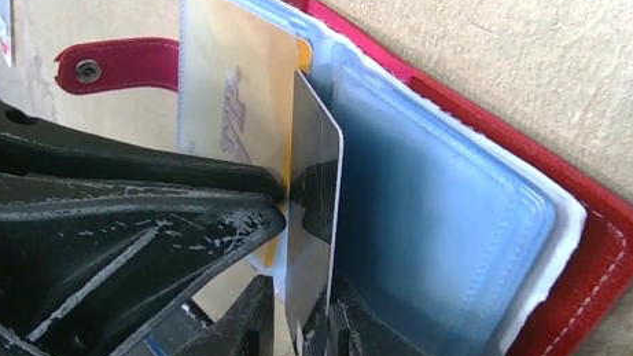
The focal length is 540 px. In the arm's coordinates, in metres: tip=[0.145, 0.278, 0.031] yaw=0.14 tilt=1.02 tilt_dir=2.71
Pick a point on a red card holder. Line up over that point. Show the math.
Red card holder: pixel (618, 242)
Spot straight below the gripper: (304, 283)
Gap right in the picture ≈ 0.071 m
Gap up in the picture ≈ 0.034 m
Picture right, in the arm's axes = (cos(yaw), sin(yaw)) = (cos(0.14), sin(0.14)) = (0.990, 0.140)
Picture up, in the arm's axes = (-sin(yaw), cos(yaw)) = (-0.140, 0.990)
Move = gap right * picture right + gap up * picture up = 0.071 * (0.990, 0.140) + 0.034 * (-0.140, 0.990) = (0.066, 0.044) m
New position = tip + move = (0.145, 0.278) + (0.066, 0.044) = (0.211, 0.322) m
Length of the move = sqrt(0.066^2 + 0.044^2) = 0.079 m
Lined up already (within 0.02 m)? 0.079 >= 0.02, so no
